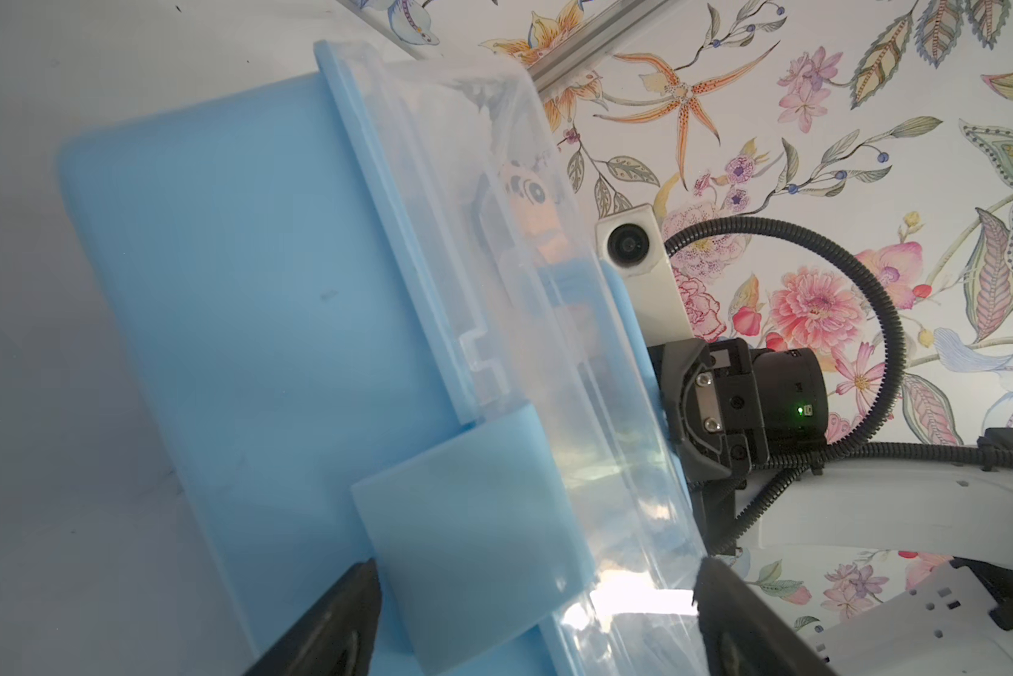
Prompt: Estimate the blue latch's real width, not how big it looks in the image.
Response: Approx. 1.9 inches.

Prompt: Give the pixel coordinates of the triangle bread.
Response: Triangle bread not visible.

